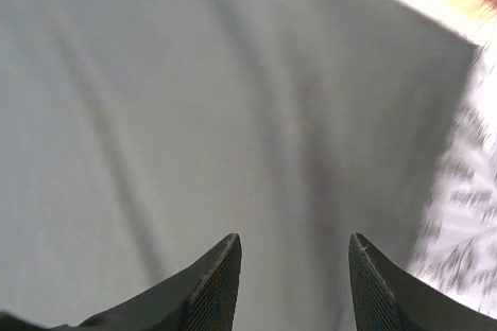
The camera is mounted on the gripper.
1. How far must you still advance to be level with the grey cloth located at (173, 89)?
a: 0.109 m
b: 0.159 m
a
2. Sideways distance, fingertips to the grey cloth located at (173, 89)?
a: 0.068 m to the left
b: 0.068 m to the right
a
